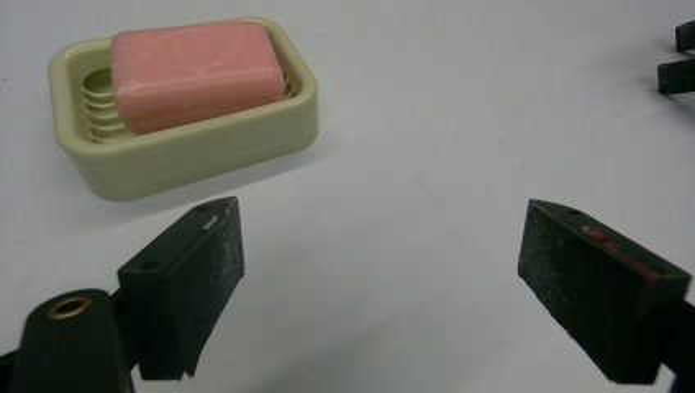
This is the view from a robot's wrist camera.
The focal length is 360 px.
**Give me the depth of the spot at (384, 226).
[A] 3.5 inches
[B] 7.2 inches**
B

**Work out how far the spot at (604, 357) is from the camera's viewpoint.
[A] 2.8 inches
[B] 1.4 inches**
A

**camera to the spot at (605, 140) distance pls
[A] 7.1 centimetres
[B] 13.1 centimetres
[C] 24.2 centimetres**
C

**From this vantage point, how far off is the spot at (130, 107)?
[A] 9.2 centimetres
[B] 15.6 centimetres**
B

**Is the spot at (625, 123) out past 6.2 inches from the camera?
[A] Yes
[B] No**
A

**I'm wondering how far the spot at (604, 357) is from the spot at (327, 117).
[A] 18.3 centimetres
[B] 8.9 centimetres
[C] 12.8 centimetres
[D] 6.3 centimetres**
A

